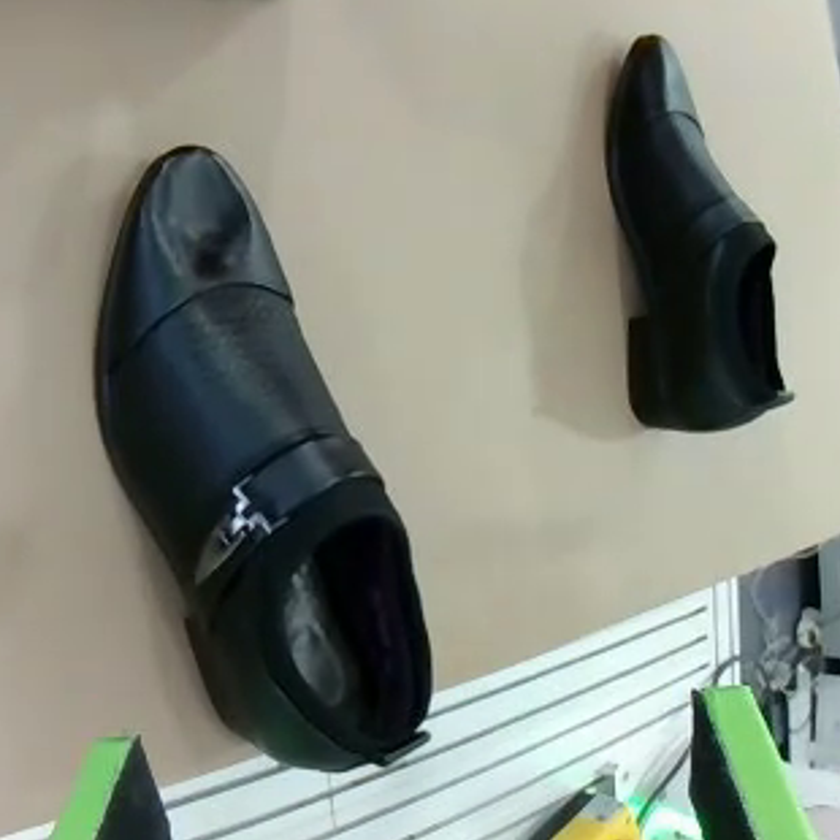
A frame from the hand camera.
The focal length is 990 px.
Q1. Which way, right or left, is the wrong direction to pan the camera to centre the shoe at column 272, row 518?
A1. right

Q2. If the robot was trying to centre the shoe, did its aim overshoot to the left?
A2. no

